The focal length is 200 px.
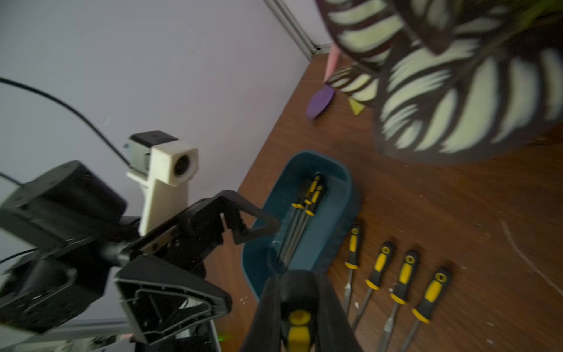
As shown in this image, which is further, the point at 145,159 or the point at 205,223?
the point at 205,223

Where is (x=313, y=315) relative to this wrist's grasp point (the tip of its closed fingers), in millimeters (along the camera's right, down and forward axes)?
(3, -8, -28)

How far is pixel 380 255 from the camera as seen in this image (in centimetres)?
26.8

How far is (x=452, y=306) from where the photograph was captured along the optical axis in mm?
214

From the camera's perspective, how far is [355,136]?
1.254 feet

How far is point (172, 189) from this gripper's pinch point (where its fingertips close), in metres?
0.156

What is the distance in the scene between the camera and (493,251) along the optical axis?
8.18 inches

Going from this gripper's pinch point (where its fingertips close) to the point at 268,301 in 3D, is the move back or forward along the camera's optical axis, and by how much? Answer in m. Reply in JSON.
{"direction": "back", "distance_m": 0.024}

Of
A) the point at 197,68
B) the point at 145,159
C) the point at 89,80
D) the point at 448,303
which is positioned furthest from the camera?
the point at 197,68

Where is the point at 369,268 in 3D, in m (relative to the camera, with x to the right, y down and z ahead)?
(0.117, 0.122, 0.283)

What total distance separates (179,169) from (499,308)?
1.085 ft

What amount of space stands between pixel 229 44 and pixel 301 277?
0.633 metres

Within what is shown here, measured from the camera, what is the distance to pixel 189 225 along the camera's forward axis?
0.198m

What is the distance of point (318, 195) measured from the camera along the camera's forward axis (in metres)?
0.379

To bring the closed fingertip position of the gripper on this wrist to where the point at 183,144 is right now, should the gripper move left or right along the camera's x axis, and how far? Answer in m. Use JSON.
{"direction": "left", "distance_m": 0.102}

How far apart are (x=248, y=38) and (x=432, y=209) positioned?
60.2 cm

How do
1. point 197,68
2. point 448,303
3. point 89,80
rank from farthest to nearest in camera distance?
point 197,68 → point 89,80 → point 448,303

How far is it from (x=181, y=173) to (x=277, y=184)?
0.784 feet

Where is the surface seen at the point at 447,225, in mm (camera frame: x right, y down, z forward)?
(195, 54, 241)

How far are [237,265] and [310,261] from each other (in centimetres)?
22.4

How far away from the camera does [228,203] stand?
0.237 meters

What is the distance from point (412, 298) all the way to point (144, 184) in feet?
1.030

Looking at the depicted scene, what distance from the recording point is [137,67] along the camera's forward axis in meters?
0.466

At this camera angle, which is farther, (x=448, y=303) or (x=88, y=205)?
(x=448, y=303)

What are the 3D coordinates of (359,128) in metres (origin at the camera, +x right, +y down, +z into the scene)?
(0.139, -0.088, 0.384)

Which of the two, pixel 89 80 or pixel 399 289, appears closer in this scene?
pixel 399 289

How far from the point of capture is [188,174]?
0.187m
